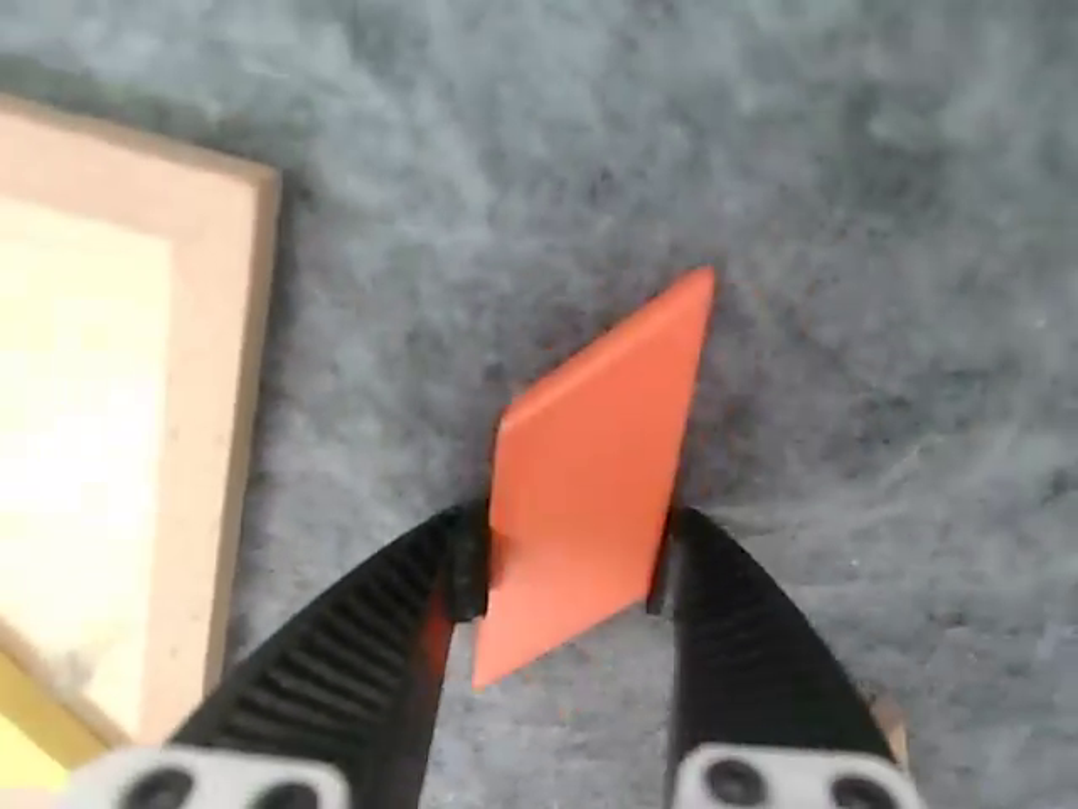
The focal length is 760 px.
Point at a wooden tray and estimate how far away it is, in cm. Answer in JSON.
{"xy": [213, 455], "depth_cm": 11.6}
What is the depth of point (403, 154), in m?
0.105
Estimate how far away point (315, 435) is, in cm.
12.4
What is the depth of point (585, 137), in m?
0.103
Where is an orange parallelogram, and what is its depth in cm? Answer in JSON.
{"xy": [588, 487], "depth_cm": 11.5}
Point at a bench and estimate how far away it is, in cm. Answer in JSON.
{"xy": [843, 203], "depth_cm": 10.4}
